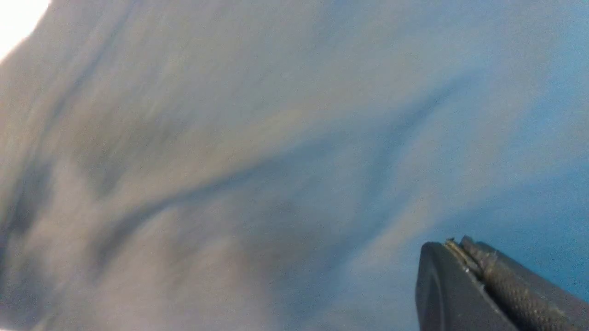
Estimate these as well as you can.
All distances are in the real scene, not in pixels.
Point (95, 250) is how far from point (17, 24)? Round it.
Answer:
They're about 9 cm apart.
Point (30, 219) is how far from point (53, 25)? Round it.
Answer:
They're about 7 cm apart.
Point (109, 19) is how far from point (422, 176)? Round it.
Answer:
They're about 14 cm apart.
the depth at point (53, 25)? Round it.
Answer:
14 cm.
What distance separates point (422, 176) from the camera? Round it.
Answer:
Depth: 19 cm.
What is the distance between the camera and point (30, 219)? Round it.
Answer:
That's 16 cm.
